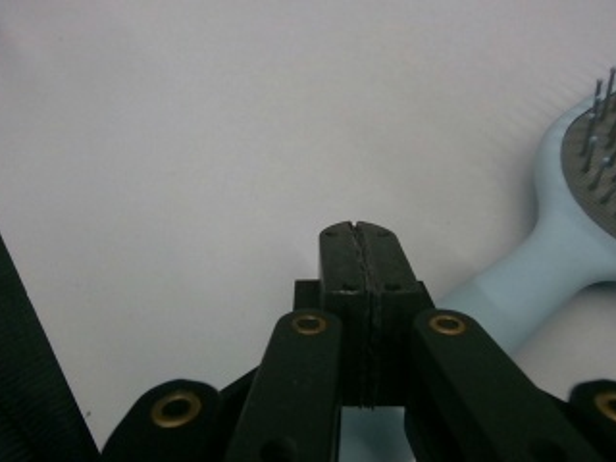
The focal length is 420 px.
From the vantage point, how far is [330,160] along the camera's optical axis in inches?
6.46

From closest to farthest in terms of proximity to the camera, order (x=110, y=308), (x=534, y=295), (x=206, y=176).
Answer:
(x=534, y=295), (x=110, y=308), (x=206, y=176)

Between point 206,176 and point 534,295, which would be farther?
point 206,176

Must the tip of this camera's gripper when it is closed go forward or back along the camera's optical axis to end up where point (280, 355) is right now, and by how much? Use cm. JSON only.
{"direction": "back", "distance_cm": 4.7}

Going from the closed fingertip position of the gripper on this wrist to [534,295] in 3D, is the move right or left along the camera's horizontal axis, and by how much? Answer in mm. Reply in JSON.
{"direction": "right", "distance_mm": 55}

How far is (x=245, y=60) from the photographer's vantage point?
0.191m

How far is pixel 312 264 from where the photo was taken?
0.145 m

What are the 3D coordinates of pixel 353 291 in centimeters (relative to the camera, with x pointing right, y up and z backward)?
(0.9, -1.1, -7.9)

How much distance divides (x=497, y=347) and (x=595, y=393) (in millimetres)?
14

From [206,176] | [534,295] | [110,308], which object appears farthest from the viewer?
[206,176]

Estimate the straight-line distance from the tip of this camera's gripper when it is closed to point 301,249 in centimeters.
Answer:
3.9

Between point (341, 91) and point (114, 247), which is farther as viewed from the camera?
point (341, 91)

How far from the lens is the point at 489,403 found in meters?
0.053

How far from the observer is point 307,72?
18.6cm

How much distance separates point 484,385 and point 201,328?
0.101 meters

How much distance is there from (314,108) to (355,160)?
3.1 centimetres

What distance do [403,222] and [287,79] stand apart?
3.31 inches

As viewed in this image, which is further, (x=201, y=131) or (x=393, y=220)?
(x=201, y=131)

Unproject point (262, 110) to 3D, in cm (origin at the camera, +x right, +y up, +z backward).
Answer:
(-1.9, 5.1, -17.7)

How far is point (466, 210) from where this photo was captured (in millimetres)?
151

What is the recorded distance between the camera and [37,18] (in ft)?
0.694

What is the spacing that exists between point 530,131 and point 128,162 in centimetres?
16.2

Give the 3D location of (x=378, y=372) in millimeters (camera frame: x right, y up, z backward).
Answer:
(14, -27, -80)

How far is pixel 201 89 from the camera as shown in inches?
7.28

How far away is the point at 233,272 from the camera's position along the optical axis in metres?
0.146

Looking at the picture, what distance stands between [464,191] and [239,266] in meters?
0.087

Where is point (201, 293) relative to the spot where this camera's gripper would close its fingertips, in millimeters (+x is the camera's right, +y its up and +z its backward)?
(-48, -13, -31)
